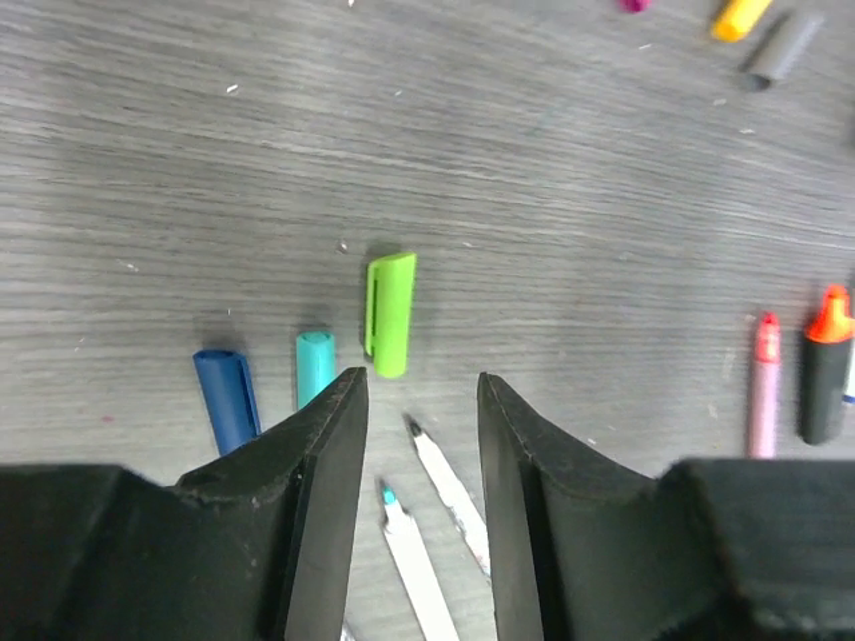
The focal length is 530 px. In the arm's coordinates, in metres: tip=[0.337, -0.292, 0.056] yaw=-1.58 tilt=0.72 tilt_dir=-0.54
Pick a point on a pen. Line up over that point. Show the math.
Pen: at (402, 533)
Spot straight below the gripper: (385, 351)
Error right in the picture ≈ 0.010 m
Error up in the picture ≈ -0.079 m
Picture right, in the arm's axes = (cos(yaw), sin(yaw)) = (cos(-1.58), sin(-1.58)) = (-0.009, -1.000)
Picture up, in the arm's axes = (-sin(yaw), cos(yaw)) = (1.000, -0.009)
Move = error right · picture right + error up · picture up = 0.010 · (-0.009, -1.000) + (-0.079) · (1.000, -0.009) = (-0.079, -0.009) m
Target = tip + move = (0.337, -0.292) + (-0.079, -0.009) = (0.258, -0.301) m
Distance to move = √((-0.079)² + (-0.009)²) = 0.080 m
Lined up to begin with (within 0.02 m)? 0.080 ≥ 0.02, so no
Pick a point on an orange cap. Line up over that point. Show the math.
Orange cap: at (832, 326)
Spot straight below the gripper: (385, 351)
Error right in the picture ≈ 0.237 m
Error up in the picture ≈ -0.013 m (measured parallel to the ground, though from here the point appears above the landing spot)
Picture right, in the arm's axes = (cos(yaw), sin(yaw)) = (cos(-1.58), sin(-1.58)) = (-0.009, -1.000)
Picture up, in the arm's axes = (-sin(yaw), cos(yaw)) = (1.000, -0.009)
Move = error right · picture right + error up · picture up = 0.237 · (-0.009, -1.000) + (-0.013) · (1.000, -0.009) = (-0.015, -0.237) m
Target = tip + move = (0.337, -0.292) + (-0.015, -0.237) = (0.322, -0.529) m
Distance to move = √((-0.015)² + (-0.237)²) = 0.237 m
Lined up to begin with (within 0.02 m)? 0.237 ≥ 0.02, so no
